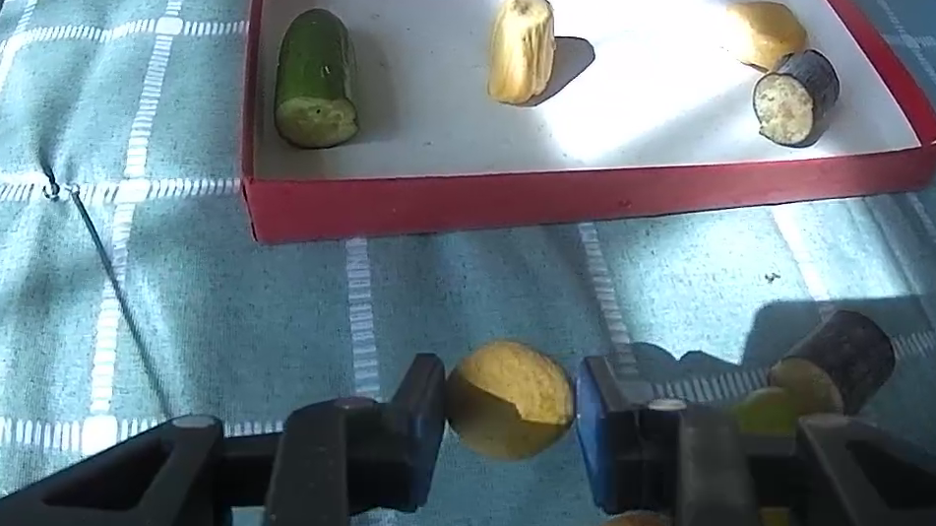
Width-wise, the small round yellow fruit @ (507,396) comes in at 25 millimetres.
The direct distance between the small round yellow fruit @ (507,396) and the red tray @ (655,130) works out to 208 millimetres.
